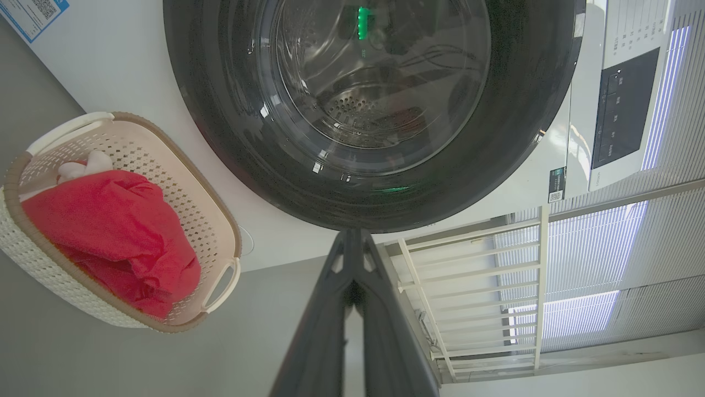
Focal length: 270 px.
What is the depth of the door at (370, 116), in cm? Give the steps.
Actual span: about 47.6 cm
Endpoints: (191, 116), (553, 116)
Span in pixels = 553 - 191 = 362 px
Depth = focal length * actual span / span in pixels = 270 * 47.6 / 362 = 35.5 cm
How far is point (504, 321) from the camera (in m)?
2.321
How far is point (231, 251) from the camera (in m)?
0.498
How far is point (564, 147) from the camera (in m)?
0.392
